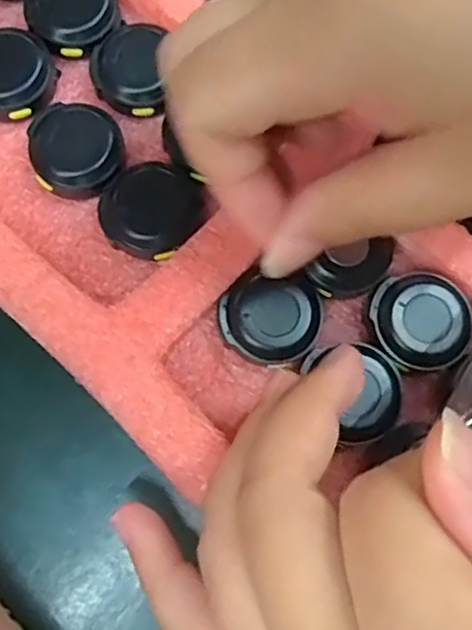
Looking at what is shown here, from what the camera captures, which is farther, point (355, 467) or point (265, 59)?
point (355, 467)

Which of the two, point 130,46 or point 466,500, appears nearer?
point 466,500

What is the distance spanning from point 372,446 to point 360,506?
0.076 m

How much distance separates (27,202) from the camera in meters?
0.208

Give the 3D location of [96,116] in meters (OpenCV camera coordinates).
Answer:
(-0.044, -0.063, 0.205)

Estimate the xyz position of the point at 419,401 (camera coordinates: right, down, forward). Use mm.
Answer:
(56, 26, 209)

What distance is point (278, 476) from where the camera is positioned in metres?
0.142

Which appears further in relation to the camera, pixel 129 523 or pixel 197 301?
pixel 197 301

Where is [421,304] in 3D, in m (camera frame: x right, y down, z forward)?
(0.055, -0.003, 0.202)

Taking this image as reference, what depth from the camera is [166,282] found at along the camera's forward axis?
0.196 metres

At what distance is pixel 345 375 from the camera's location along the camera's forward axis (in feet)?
0.542

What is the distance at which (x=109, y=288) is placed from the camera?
206 millimetres

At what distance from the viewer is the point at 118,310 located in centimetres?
19.1

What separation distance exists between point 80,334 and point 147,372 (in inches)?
0.87

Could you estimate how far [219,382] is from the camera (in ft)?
0.674

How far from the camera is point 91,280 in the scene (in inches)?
8.11

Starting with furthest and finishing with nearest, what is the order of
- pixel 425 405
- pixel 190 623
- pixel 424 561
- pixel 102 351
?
pixel 425 405 → pixel 102 351 → pixel 190 623 → pixel 424 561

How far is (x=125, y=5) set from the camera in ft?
0.725

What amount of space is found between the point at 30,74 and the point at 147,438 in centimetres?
12.1

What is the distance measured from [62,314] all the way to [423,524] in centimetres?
11.1

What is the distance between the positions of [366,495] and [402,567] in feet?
0.050

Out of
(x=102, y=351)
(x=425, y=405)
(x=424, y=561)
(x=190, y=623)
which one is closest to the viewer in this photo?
(x=424, y=561)

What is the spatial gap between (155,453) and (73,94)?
122mm
